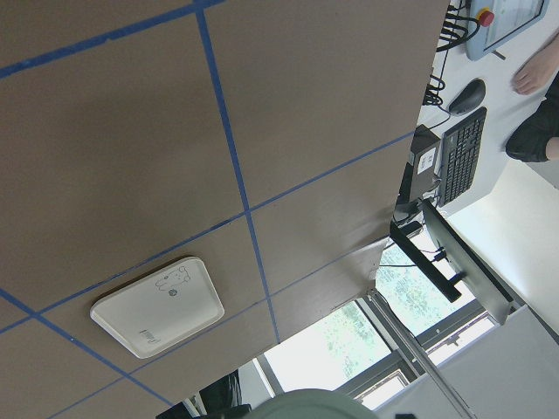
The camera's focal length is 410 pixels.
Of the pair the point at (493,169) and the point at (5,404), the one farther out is the point at (493,169).
